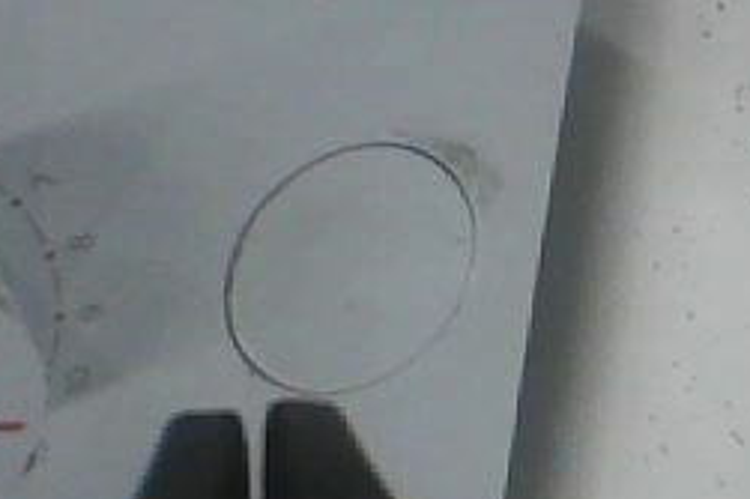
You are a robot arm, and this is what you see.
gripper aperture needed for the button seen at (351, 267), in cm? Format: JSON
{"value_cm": 3.5}
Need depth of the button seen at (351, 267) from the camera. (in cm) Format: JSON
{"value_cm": 18.6}
